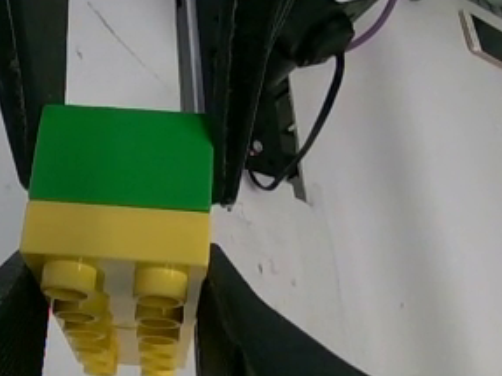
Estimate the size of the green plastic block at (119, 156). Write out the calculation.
Physical size ≈ 3.1 cm
Edge pixels: (36, 151), (212, 163)
Apparent size = √((212 − 36)² + (163 − 151)²) = 176 px
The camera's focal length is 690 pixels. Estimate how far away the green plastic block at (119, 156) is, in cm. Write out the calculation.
Depth = focal length × physical size ÷ apparent size = 690 × 3.1 ÷ 176 = 12.2 cm
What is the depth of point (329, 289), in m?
0.55
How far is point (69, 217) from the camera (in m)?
0.12
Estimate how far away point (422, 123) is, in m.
0.74
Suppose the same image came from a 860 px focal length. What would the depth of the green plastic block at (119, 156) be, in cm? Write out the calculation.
Depth = focal length × physical size ÷ apparent size = 860 × 3.1 ÷ 176 = 15.1 cm
